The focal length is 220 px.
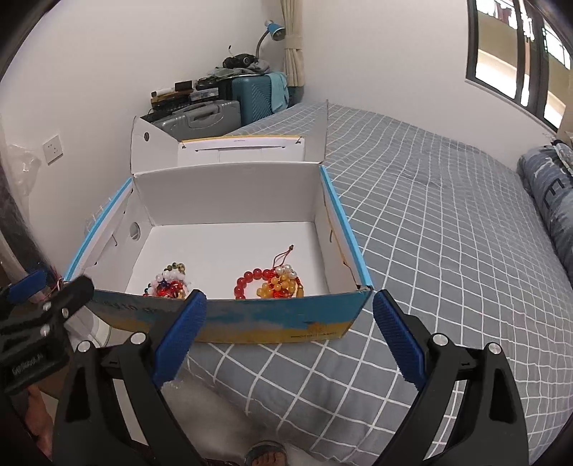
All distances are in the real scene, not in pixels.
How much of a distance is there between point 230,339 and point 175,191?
26.3 cm

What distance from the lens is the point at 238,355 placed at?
0.760 ft

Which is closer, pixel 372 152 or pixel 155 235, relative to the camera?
pixel 155 235

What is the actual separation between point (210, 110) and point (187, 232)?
0.71 m

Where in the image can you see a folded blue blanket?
(552,193)

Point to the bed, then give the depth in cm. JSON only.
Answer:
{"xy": [447, 222], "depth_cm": 45.2}

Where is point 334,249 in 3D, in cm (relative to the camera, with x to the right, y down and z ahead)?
(5.2, 2.0, 27.3)

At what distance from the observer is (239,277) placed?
1.027 feet

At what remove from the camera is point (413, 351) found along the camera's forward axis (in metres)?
0.07

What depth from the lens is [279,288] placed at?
28.5 centimetres

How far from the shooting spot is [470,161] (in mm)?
771

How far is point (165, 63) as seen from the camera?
0.67 metres

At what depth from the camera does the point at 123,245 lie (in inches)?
11.23

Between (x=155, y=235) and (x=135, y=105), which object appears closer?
(x=155, y=235)

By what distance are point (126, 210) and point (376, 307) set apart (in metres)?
0.38

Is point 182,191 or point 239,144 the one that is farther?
point 239,144

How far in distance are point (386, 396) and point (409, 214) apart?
0.40m

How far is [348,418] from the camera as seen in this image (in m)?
0.17

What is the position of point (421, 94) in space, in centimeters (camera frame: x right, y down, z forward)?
(69.9, -75.5, 86.9)
